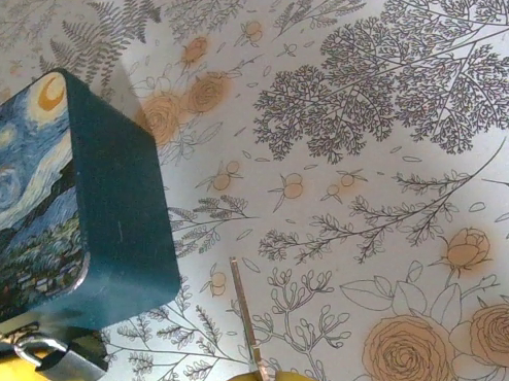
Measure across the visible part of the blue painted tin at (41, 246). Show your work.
Real size ~ 13.4 cm
Opposite edges: (14, 96), (56, 328)
Size in the image = sqrt((56 - 14)**2 + (328 - 96)**2) = 236 px
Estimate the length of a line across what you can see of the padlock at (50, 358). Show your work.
Real size ~ 5.1 cm
Opposite edges: (15, 351), (106, 371)
Size in the image = sqrt((106 - 15)**2 + (371 - 351)**2) = 93 px
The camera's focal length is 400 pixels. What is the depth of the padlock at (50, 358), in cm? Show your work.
Depth = focal length * real size / size in the image = 400 * 5.1 / 93 = 21.9 cm
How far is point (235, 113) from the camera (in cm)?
25.4
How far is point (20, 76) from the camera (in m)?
0.370
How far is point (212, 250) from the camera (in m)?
0.238
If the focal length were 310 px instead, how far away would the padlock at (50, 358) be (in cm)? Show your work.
Depth = focal length * real size / size in the image = 310 * 5.1 / 93 = 17.0 cm
